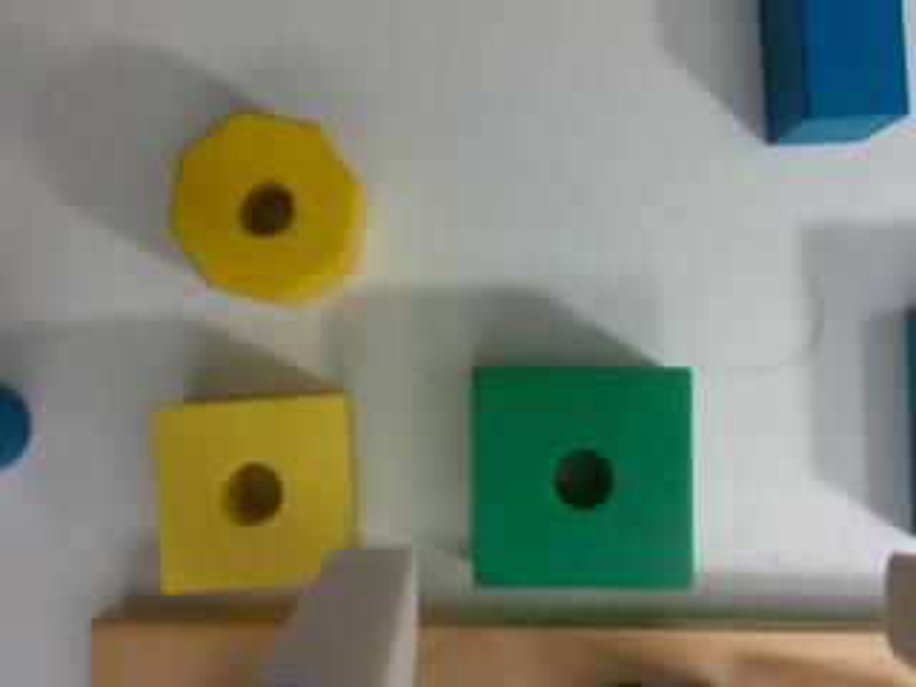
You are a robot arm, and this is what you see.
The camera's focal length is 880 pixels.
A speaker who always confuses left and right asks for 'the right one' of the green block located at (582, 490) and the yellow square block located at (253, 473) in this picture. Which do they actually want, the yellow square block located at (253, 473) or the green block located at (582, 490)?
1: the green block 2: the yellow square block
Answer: 2
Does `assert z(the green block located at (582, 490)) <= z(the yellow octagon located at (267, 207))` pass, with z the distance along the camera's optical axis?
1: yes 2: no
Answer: 1
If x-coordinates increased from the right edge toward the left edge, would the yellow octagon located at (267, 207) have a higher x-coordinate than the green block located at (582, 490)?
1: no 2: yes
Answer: 2
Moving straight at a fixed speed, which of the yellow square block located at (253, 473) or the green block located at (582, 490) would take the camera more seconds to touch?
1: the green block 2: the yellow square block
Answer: 2
